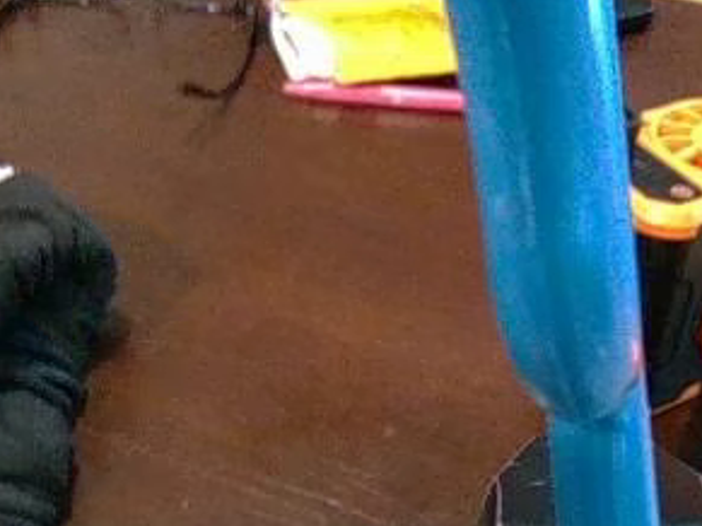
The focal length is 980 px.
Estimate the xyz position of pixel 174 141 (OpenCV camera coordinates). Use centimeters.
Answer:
(-7.6, -5.3, 45.0)

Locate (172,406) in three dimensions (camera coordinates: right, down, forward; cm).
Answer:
(-5.6, 4.6, 32.0)

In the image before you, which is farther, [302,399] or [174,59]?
[174,59]

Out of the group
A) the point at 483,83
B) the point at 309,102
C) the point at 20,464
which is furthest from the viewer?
the point at 309,102

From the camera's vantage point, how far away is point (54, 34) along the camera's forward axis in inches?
20.97

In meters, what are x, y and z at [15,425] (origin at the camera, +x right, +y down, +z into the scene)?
(-0.095, 0.047, 0.295)

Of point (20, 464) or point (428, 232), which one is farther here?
point (428, 232)

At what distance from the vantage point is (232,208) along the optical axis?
1.341ft

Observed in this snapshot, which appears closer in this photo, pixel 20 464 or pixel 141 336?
pixel 20 464

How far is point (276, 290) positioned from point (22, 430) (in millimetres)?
105

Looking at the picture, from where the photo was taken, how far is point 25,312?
31.3cm

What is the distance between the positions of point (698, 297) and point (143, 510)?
6.58 inches

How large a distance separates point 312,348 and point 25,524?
10.9 cm

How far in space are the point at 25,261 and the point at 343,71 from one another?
223 millimetres

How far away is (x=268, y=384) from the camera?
327 mm

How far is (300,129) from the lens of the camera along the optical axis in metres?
0.46

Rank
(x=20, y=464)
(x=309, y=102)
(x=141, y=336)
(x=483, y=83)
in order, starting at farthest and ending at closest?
(x=309, y=102), (x=141, y=336), (x=20, y=464), (x=483, y=83)

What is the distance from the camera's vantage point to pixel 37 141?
449mm

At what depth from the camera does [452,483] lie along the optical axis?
29.3 centimetres

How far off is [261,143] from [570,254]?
40.4 cm

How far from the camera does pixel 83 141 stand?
44.9cm

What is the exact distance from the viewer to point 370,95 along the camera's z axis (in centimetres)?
47.6

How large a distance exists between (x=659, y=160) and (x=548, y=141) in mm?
215
